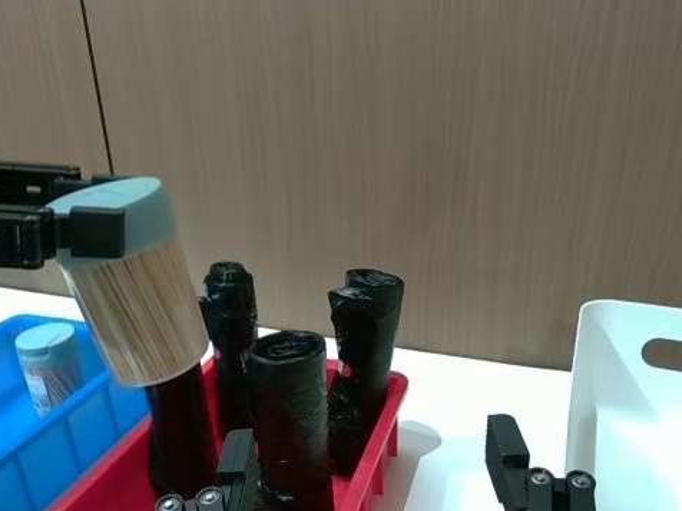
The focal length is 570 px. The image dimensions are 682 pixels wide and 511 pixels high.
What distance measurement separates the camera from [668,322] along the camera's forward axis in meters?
0.476

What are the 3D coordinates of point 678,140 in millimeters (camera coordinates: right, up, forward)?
(301, 102, 491)

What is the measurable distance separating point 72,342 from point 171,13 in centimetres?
35.8

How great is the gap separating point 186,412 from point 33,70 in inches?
20.64

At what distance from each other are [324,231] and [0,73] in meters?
0.455

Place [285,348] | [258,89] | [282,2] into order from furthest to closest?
[258,89], [282,2], [285,348]

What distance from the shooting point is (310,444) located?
34.5 cm

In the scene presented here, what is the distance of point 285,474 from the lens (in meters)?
0.348

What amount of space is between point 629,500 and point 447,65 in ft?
1.342

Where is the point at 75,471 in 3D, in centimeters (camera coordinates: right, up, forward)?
(-21.6, -17.6, 46.0)

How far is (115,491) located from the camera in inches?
15.03

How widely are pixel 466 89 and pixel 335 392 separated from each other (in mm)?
309

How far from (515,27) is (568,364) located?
1.140 feet

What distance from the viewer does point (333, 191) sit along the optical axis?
61.9 cm

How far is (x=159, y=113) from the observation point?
2.159 ft

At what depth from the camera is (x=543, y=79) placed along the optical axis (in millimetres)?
512

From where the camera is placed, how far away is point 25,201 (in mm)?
255

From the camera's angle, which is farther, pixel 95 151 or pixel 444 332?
pixel 95 151

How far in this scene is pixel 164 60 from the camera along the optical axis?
0.633m

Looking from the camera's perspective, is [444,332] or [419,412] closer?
[419,412]

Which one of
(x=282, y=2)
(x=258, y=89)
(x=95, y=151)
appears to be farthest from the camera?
(x=95, y=151)

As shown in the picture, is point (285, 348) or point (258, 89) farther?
point (258, 89)

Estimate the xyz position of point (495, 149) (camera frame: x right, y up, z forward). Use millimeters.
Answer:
(150, 103, 547)
